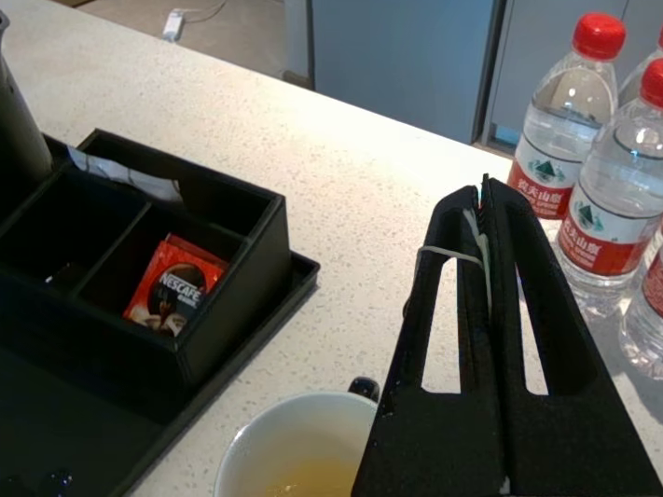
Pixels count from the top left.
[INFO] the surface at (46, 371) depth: 436 mm
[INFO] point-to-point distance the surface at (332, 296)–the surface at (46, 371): 197 mm
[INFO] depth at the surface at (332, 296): 475 mm
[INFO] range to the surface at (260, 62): 2255 mm
